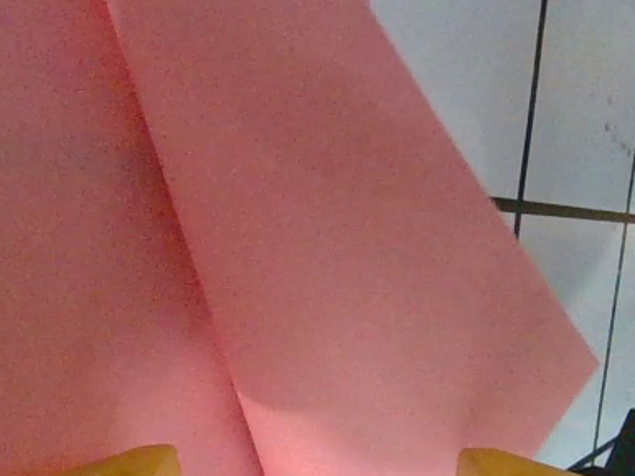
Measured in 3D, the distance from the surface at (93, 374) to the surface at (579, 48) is 7 inches.
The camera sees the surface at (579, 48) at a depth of 8 inches.
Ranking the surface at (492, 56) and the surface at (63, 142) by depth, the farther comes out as the surface at (492, 56).
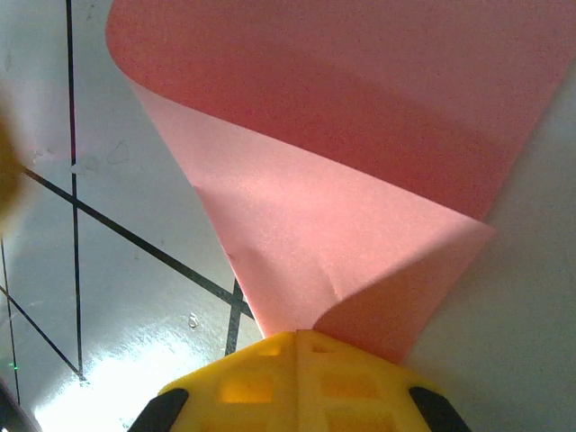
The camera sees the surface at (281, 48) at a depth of 3 inches.
